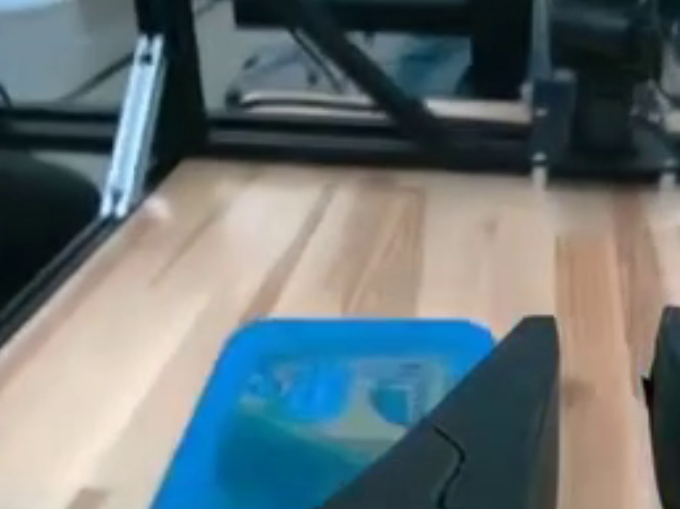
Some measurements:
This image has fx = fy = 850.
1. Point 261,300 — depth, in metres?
0.622 metres
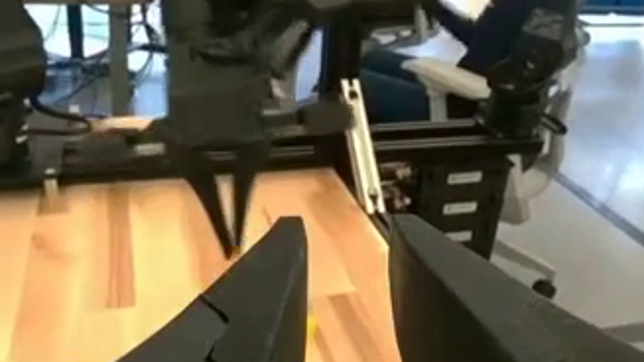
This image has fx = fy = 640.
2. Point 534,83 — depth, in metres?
0.785 metres
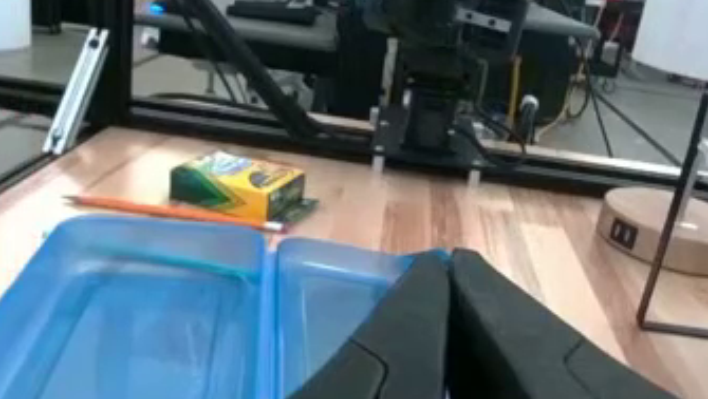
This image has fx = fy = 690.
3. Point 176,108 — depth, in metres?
0.872 metres
